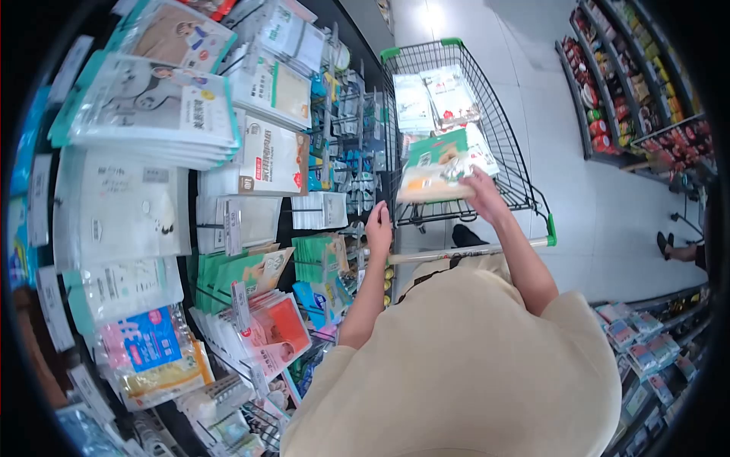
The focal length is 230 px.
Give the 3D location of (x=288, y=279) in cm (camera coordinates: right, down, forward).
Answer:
(-28.0, 16.1, 79.8)

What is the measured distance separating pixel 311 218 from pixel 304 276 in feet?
0.674

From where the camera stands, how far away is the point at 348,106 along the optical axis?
1024 millimetres

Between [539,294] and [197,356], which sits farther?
[197,356]

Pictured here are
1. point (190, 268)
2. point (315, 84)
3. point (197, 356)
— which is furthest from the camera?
point (315, 84)

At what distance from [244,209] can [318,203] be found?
0.877ft

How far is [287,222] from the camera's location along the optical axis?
784 millimetres

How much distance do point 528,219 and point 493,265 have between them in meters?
1.085

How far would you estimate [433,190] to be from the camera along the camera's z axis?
0.497m

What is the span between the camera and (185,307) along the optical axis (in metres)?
0.553

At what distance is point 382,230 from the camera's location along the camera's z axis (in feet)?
1.975

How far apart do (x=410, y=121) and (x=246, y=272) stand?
866mm

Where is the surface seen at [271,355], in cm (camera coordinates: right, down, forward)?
(-27.7, 35.1, 57.2)

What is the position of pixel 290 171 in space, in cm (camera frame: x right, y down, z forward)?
(-21.2, -17.6, 61.4)

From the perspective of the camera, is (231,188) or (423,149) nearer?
(231,188)

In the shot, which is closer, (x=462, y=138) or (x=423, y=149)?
(x=462, y=138)

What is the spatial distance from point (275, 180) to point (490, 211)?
517 millimetres

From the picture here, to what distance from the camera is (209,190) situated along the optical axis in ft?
1.476

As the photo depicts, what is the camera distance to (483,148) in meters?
0.830

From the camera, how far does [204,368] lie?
0.429 m

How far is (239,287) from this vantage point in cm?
39.9

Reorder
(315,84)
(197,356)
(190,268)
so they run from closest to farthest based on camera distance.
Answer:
(197,356)
(190,268)
(315,84)

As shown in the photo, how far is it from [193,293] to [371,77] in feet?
4.327
